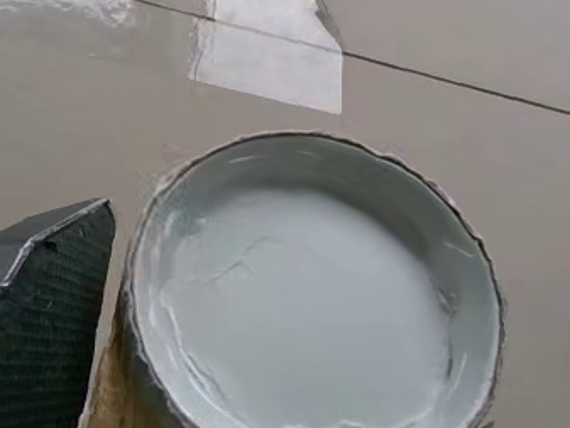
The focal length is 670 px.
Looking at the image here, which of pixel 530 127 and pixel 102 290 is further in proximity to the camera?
pixel 530 127

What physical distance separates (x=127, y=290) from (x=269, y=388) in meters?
0.021

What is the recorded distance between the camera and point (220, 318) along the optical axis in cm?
8.6

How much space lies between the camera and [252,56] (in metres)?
0.205

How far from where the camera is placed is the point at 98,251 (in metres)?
0.090

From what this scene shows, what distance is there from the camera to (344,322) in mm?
89

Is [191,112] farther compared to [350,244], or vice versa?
[191,112]

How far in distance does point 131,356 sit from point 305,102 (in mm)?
129

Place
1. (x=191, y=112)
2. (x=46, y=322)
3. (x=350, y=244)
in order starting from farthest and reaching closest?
(x=191, y=112) > (x=350, y=244) > (x=46, y=322)

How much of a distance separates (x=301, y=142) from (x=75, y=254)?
37mm

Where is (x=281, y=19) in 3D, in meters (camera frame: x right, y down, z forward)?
(-0.001, -0.065, 0.217)

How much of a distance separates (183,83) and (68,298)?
0.398ft

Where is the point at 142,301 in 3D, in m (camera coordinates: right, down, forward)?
(-0.018, 0.011, 0.085)

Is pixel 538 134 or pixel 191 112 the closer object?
pixel 191 112

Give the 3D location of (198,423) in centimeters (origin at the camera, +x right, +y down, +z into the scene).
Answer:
(-1.0, 2.3, 7.7)

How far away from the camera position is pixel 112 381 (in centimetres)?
8.9

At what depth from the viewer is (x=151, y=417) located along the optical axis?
81 mm

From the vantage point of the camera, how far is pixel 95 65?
189 millimetres

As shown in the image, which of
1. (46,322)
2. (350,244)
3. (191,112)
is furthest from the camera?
(191,112)

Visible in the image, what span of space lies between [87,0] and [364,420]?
0.167 m

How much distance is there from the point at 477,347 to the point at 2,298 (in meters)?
0.059

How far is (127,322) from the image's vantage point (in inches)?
3.28

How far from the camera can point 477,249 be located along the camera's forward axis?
0.322 ft
